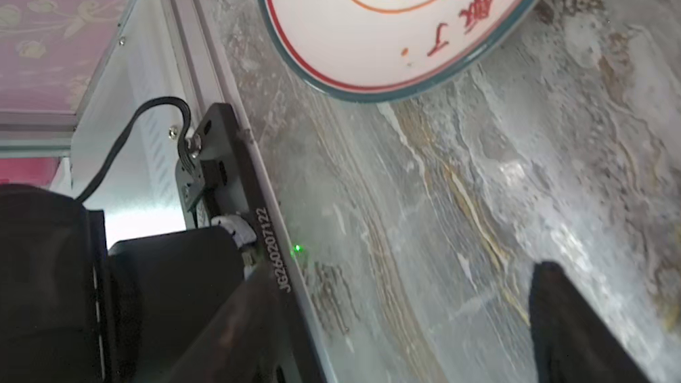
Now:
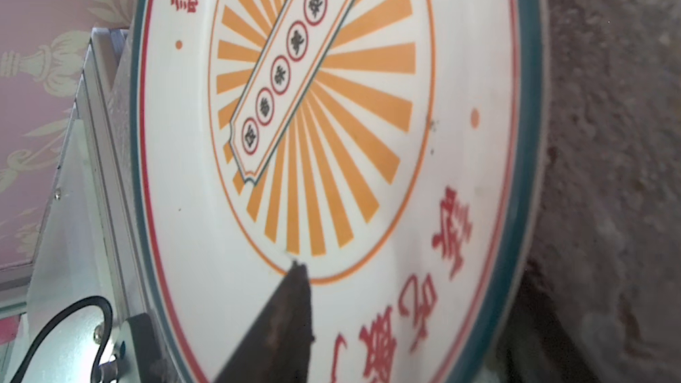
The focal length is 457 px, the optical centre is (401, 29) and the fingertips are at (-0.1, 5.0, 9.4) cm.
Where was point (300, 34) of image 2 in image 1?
out of view
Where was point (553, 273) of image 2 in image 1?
out of view
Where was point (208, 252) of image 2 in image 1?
[318, 15]
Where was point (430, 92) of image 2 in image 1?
out of view
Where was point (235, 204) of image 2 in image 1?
out of view
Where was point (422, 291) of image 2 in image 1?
out of view
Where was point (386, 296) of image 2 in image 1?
out of view
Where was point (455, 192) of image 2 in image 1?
out of view
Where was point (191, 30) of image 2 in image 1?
out of view
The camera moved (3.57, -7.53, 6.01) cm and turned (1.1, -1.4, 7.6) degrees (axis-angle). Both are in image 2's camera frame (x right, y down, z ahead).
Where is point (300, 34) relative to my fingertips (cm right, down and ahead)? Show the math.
Same point in image 1: out of view, so can't triangulate
Estimated depth: about 14.9 cm
Right of the camera = (x - centre x) * depth / focal length = (300 - 401) * 14.9 / 457 = -3.3 cm
Down from the camera = (y - centre y) * depth / focal length = (34 - 29) * 14.9 / 457 = 0.2 cm
From the fingertips = (right, down, depth) - fingertips = (-3.3, 0.2, 14.9) - (-0.1, 5.0, 9.4) = (-3.2, -4.8, 5.5) cm
Between the fingers? no
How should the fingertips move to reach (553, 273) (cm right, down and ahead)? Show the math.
Same point in image 1: out of view, so can't triangulate
Estimated depth: about 9.1 cm
Right of the camera: about 3.0 cm
Down from the camera: about 4.6 cm
From the fingertips = (right, down, depth) - fingertips = (3.0, 4.6, 9.1) - (-0.1, 5.0, 9.4) = (3.1, -0.4, -0.3) cm
Between the fingers? maybe
